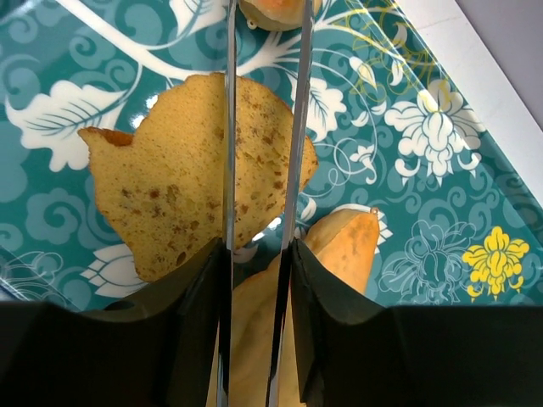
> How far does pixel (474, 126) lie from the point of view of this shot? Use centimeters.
22.5 cm
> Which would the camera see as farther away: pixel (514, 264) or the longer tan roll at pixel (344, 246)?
Pixel (514, 264)
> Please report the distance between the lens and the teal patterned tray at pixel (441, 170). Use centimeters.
23.2 cm
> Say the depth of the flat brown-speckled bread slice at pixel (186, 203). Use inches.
6.5 in
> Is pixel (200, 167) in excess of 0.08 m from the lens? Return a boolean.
True
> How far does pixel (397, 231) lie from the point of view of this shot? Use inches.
8.9 in
